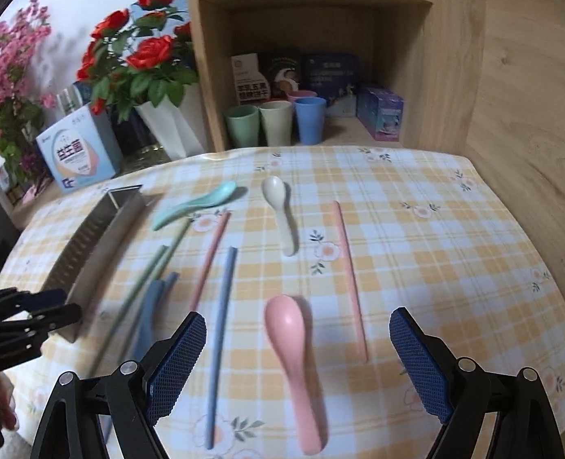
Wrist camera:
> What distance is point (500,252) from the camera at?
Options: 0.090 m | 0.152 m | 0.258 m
0.258 m
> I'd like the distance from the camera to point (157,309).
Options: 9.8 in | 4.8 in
9.8 in
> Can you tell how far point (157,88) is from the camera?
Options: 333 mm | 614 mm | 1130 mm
333 mm
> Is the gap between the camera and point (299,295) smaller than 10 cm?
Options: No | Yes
No
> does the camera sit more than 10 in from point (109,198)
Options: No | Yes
Yes
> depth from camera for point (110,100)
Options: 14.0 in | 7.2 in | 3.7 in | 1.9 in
14.0 in
